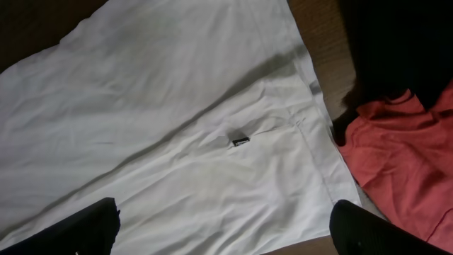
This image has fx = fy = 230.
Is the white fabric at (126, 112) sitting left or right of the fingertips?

Left

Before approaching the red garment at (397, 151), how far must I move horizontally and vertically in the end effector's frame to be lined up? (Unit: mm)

Right: 163 millimetres, then down: 39 millimetres

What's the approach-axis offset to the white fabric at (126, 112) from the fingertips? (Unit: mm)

Approximately 153 millimetres

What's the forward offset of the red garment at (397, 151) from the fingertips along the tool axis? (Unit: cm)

Approximately 12 centimetres

